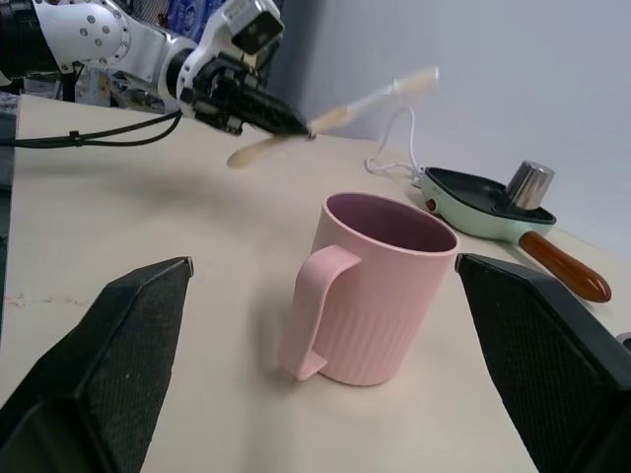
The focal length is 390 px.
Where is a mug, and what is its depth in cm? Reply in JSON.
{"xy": [371, 292], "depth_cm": 20.2}
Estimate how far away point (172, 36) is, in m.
0.34
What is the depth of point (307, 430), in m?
0.20
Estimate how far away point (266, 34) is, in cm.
34.1
